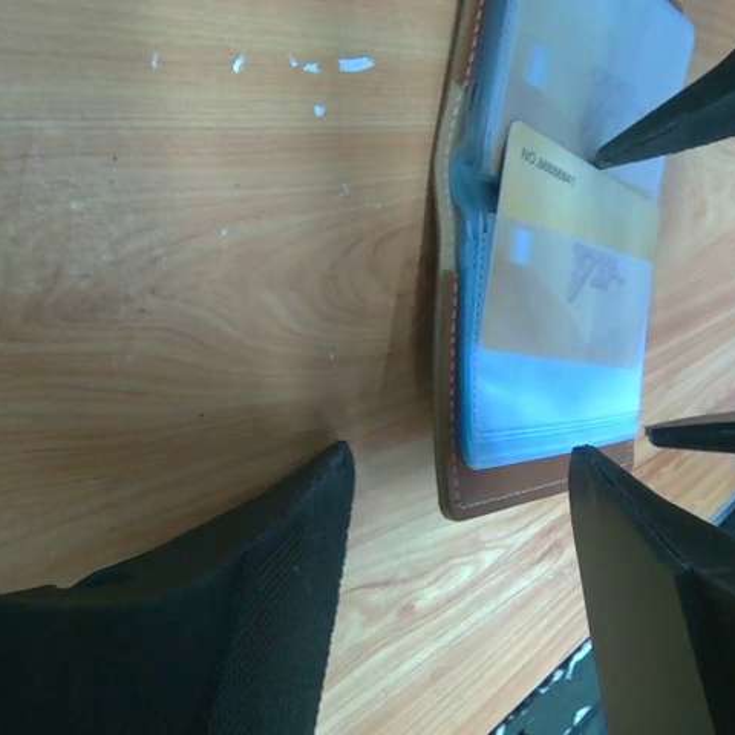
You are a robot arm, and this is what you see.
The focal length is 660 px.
Operator: Is the gripper's aim off the gold credit card near <568, 291> by no more than 2 inches?
Robot: Yes.
Operator: After going 3.5 inches forward, am I still short of the gold credit card near <568, 291>?
Robot: No.
